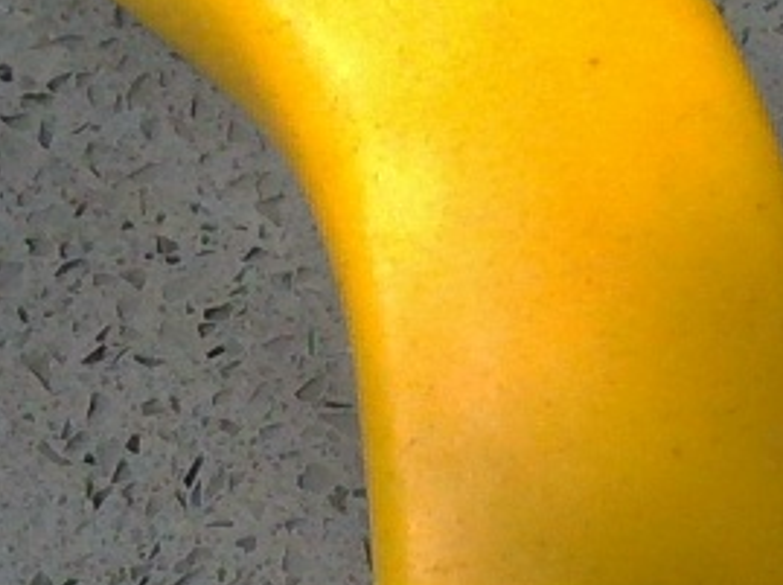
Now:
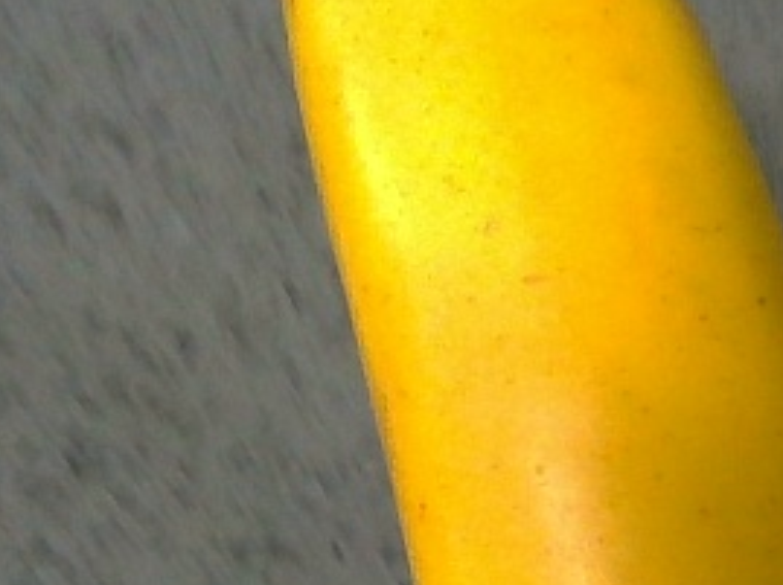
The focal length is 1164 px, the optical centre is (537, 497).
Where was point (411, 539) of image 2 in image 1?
moved
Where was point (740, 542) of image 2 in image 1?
moved
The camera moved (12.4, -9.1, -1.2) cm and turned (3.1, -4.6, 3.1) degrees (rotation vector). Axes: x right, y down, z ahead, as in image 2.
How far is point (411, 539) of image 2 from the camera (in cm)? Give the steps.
Match in image 1: it moved, so can't triangulate
Estimated depth: about 8.4 cm
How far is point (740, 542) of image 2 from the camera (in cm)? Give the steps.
Match in image 1: it moved, so can't triangulate
Estimated depth: about 7.6 cm
